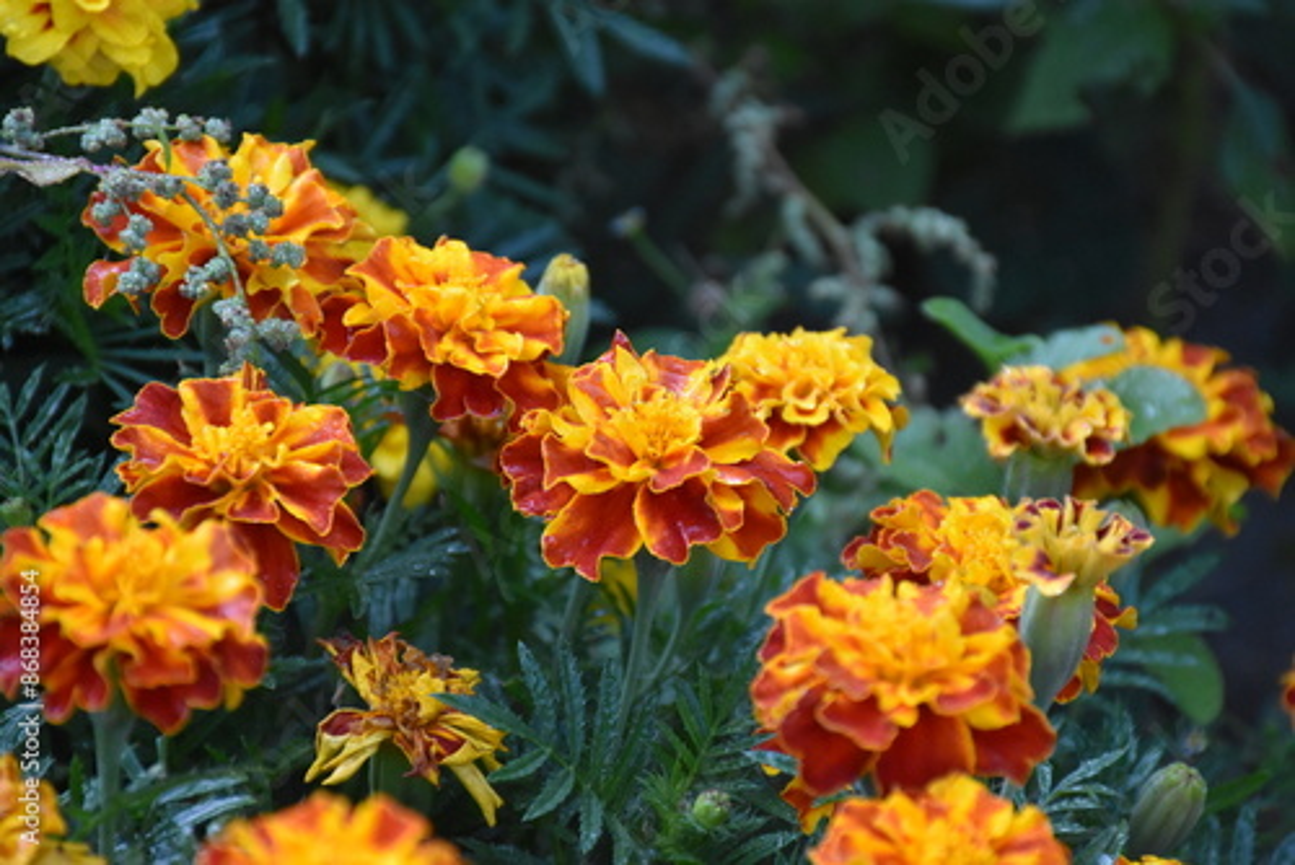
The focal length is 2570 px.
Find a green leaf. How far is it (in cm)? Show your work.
Location: (977, 332)
Endpoints: (923, 304), (1024, 353)
Size in the image = sqrt((1024 - 923)^2 + (353 - 304)^2) = 112 px
Real size: about 2.2 cm
Distance = focal length * real size / size in the image = 2570 * 2.2 / 112 = 50.5 cm
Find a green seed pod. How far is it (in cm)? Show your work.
Location: (1166, 811)
Endpoints: (1138, 855), (1192, 770)
Size in the image = sqrt((1192 - 1138)^2 + (855 - 770)^2) = 101 px
Real size: about 1.6 cm
Distance = focal length * real size / size in the image = 2570 * 1.6 / 101 = 40.7 cm
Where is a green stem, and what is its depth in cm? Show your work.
Location: (641, 630)
Endpoints: (622, 729), (656, 558)
Size in the image = sqrt((656 - 622)^2 + (729 - 558)^2) = 174 px
Real size: about 2.7 cm
Distance = focal length * real size / size in the image = 2570 * 2.7 / 174 = 39.9 cm
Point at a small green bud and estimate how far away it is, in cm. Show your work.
Location: (573, 301)
Endpoints: (563, 255), (576, 361)
Size in the image = sqrt((576 - 563)^2 + (361 - 255)^2) = 107 px
Real size: about 1.7 cm
Distance = focal length * real size / size in the image = 2570 * 1.7 / 107 = 40.8 cm
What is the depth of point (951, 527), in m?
0.390
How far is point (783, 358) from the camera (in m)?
0.423
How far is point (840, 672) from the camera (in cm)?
33.6
